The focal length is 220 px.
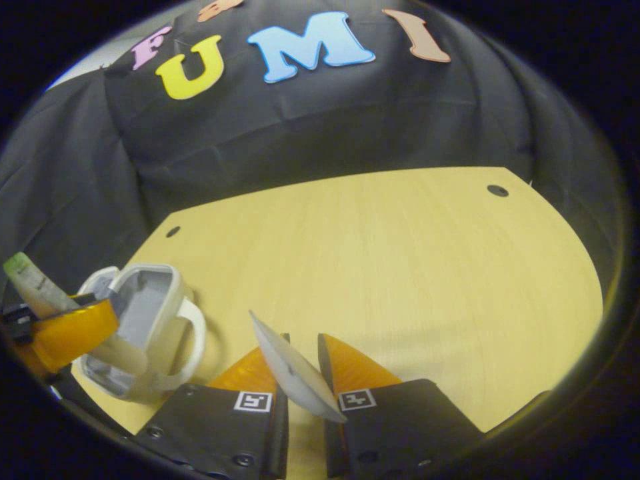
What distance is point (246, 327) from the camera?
0.227 meters

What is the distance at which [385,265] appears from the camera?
0.258 m

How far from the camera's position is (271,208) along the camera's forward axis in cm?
43.5

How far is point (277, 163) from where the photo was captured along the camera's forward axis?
0.626 m

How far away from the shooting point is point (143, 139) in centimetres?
59.1

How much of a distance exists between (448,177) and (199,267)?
1.821ft

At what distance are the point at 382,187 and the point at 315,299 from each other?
29.3cm

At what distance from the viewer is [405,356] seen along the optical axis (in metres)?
0.162

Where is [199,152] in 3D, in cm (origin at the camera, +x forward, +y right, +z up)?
(62.5, -42.7, 36.8)

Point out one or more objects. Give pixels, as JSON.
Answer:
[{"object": "white tube", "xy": [295, 373]}]

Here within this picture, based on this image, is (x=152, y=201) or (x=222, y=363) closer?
(x=222, y=363)

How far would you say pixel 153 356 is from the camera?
149 mm

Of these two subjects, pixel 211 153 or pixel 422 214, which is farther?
pixel 211 153

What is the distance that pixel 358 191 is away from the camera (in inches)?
16.28

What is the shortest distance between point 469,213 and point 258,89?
658 millimetres

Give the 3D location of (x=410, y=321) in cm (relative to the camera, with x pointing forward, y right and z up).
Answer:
(19.0, 9.4, -9.3)

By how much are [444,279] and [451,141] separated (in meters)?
0.538

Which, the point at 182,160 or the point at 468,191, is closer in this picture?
the point at 468,191
